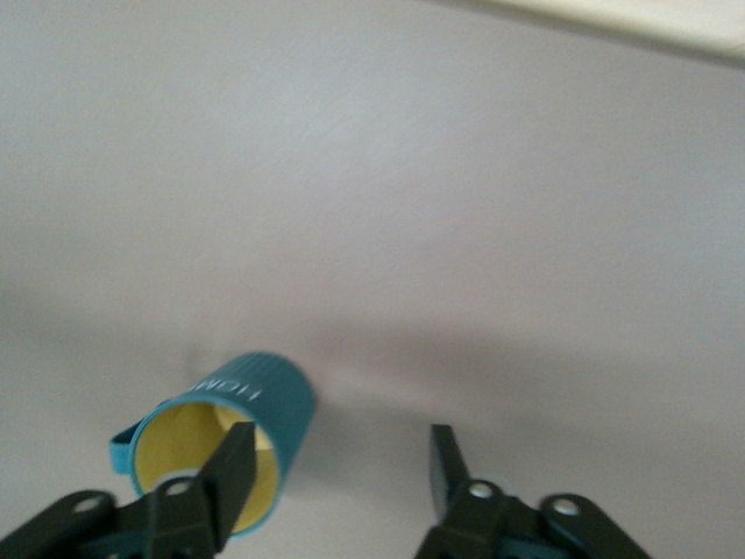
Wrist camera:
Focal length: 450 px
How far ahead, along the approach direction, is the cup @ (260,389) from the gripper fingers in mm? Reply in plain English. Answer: The approach depth from the fingertips to the cup @ (260,389) is about 99 millimeters.
